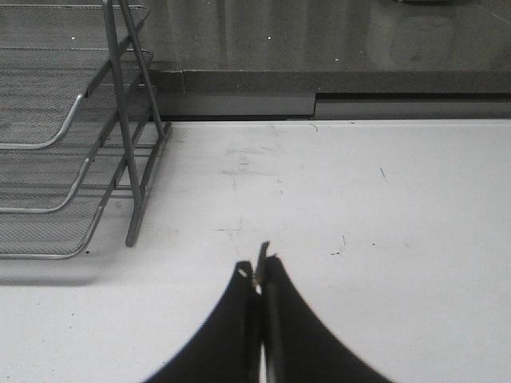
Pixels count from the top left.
the rack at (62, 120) lateral side vs the fingertips - Left.
TCP approach offset of the rack - 10.9 inches.
